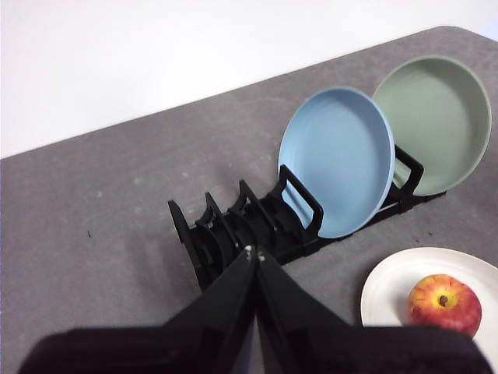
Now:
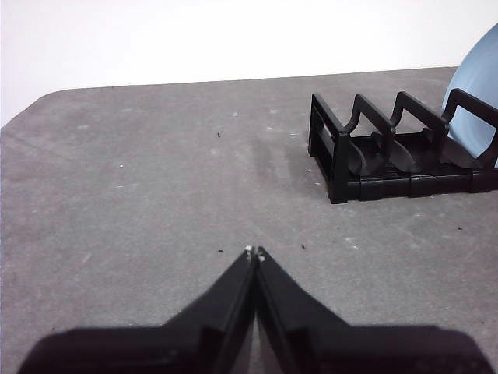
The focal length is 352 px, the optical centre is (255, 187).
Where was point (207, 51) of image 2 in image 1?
[47, 113]
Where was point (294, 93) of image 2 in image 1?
[154, 146]
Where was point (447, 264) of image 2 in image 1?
hidden
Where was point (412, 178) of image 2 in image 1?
hidden
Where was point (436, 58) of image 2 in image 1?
[275, 67]
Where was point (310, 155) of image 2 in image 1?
[181, 241]
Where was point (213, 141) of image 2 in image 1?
[86, 245]
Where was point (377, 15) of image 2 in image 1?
[213, 44]
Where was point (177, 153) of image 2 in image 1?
[53, 276]
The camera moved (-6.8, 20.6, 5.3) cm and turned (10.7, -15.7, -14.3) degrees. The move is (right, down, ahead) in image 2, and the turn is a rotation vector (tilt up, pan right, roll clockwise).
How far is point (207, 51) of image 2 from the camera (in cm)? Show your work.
Match in image 1: (47, 113)
Lens distortion: small
Corrected for the turn = (47, 113) rotated by (-10.7, 15.7, 14.3) degrees = (178, 152)
Shift in y = 152 − 51 = 101 px
Pixels from centre = 152 − 187 = -35 px
Depth = (focal length × move down − pixels from centre × move ahead) / shift = (352 × 20.6 − (-35) × 5.3) / 101 = (7251.2 − (-185.5)) / 101 = 7436.7 / 101 = 73.6 cm
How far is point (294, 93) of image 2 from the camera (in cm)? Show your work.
Match in image 1: (154, 146)
Lens distortion: small
Corrected for the turn = (154, 146) rotated by (-10.7, 15.7, 14.3) degrees = (257, 201)
Shift in y = 201 − 93 = 108 px
Pixels from centre = 201 − 187 = 14 px
Depth = (focal length × move down − pixels from centre × move ahead) / shift = (352 × 20.6 − 14 × 5.3) / 108 = (7251.2 − 74.2) / 108 = 7177 / 108 = 66.5 cm
